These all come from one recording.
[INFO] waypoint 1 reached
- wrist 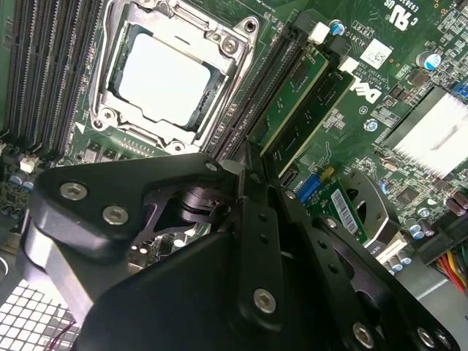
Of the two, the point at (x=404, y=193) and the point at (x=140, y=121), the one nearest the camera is the point at (x=140, y=121).
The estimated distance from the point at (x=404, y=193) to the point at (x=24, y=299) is 27.2 centimeters.
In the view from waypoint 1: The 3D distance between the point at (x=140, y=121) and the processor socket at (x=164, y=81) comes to 3.1 centimeters.
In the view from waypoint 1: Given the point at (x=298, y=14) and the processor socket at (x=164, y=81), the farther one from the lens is the processor socket at (x=164, y=81).
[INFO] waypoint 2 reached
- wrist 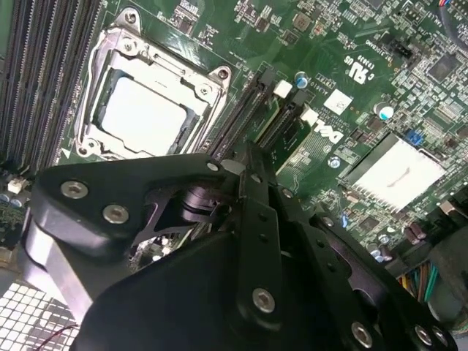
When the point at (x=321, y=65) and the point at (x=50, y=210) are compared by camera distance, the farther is the point at (x=321, y=65).
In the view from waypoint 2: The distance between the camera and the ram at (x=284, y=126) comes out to 17.4 centimeters.
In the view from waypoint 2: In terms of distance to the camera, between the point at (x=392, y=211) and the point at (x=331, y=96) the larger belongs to the point at (x=392, y=211).
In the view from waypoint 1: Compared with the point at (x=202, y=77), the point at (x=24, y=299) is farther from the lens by 3.4 centimeters.
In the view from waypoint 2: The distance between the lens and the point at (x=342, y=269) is 8.7 centimeters.
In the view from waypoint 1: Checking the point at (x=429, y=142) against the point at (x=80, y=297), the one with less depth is the point at (x=80, y=297).
